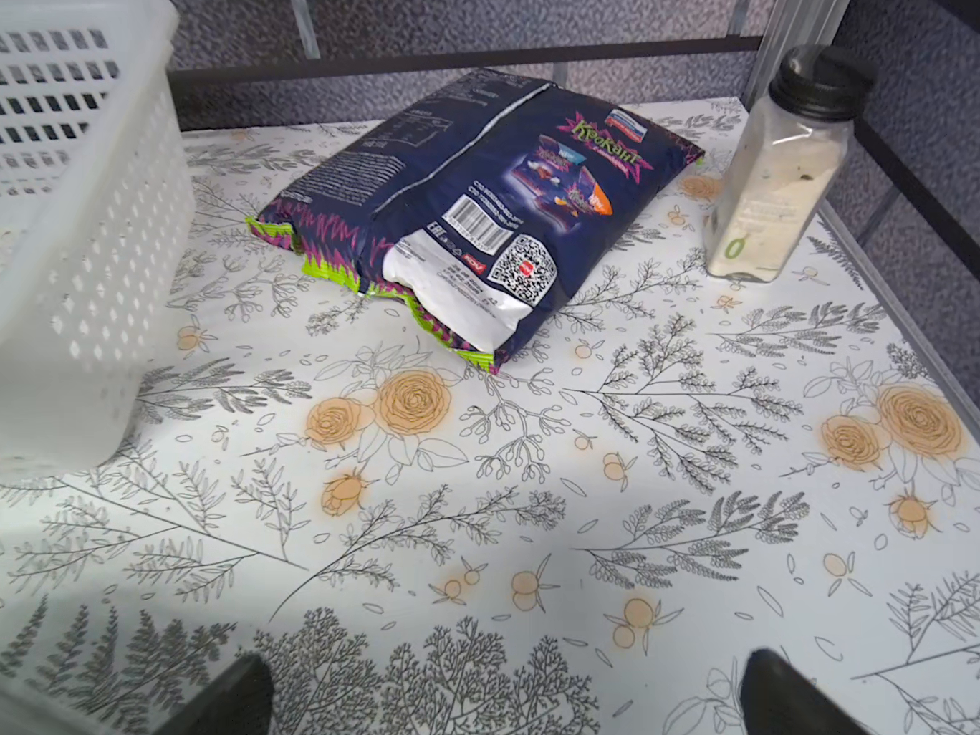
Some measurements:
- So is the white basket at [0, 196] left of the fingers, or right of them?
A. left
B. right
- A
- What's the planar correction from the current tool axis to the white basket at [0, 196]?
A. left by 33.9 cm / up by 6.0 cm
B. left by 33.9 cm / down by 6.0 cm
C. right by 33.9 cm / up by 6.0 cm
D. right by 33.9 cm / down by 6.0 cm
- A
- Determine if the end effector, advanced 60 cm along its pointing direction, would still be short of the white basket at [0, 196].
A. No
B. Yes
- A
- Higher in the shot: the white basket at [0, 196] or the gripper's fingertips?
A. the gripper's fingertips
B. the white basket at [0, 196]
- B
